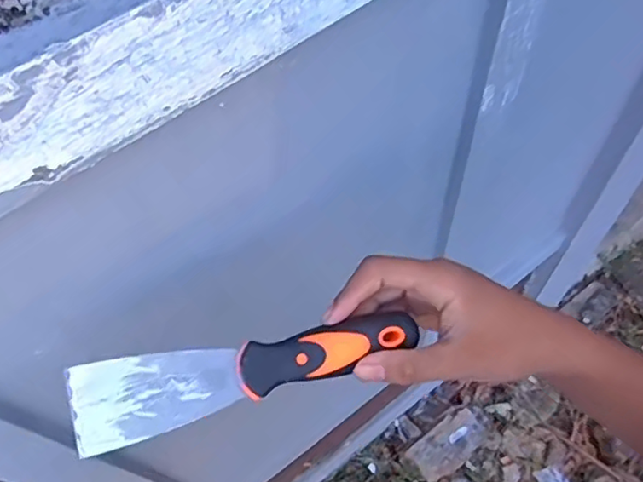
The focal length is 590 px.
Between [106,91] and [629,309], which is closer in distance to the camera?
[106,91]

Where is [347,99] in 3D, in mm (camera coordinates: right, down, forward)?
(20, -111, 460)

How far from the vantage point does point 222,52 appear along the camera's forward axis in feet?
0.92

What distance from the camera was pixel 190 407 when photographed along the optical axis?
1.140 feet

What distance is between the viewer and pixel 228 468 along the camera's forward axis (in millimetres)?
953

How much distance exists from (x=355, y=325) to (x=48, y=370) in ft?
0.69

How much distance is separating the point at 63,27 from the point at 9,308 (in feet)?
0.59

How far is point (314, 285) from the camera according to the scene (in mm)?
564

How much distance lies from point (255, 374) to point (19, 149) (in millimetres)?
179

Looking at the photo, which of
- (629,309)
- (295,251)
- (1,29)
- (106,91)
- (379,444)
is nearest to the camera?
(1,29)

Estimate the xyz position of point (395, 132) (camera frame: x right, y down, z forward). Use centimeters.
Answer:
(6.3, -9.2, 50.1)

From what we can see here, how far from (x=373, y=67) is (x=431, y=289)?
7.28 inches

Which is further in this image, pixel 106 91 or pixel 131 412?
pixel 131 412

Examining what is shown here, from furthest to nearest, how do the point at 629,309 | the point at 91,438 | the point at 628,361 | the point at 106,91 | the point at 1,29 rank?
1. the point at 629,309
2. the point at 628,361
3. the point at 91,438
4. the point at 106,91
5. the point at 1,29

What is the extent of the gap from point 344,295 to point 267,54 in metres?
0.15

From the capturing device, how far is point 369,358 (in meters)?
0.35

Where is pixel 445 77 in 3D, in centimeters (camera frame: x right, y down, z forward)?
(9.8, -12.9, 46.7)

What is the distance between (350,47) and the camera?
1.404 ft

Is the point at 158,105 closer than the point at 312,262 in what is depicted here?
Yes

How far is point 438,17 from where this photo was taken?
0.42 meters

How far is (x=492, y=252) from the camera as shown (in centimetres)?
122.6

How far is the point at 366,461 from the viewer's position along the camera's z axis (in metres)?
1.42

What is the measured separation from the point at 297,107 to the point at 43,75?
0.24 m
